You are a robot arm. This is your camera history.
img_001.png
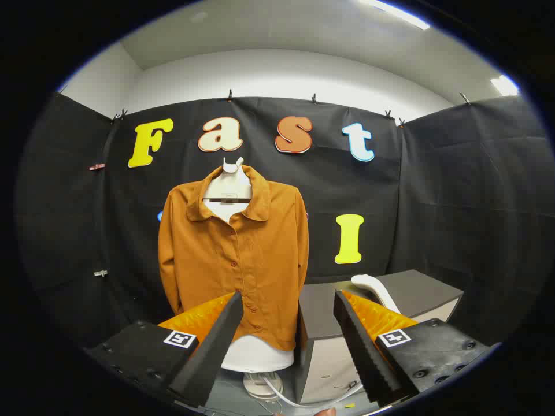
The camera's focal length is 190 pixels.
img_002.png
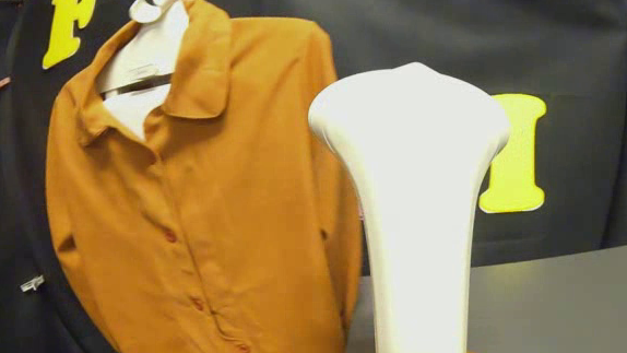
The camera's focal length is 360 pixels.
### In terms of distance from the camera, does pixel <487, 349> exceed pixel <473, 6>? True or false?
false

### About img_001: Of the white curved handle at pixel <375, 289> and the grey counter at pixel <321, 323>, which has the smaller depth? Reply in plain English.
The grey counter is nearer the lens.

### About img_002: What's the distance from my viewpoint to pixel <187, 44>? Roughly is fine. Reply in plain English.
Estimated at 326 mm.

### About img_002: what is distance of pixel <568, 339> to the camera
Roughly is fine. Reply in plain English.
About 238 mm from the camera.

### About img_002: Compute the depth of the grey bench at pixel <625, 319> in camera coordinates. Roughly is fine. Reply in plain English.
Around 228 mm.

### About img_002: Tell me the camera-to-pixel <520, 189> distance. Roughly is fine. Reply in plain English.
Looks like 724 mm.

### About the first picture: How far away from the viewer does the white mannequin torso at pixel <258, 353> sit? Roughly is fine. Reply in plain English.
Around 409 mm.

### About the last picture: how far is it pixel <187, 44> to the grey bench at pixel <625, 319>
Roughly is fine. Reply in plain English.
About 551 mm, straight-line.

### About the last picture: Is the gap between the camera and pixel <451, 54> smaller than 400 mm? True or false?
false

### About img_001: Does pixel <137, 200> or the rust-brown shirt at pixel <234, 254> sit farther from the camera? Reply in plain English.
Pixel <137, 200> is farther.

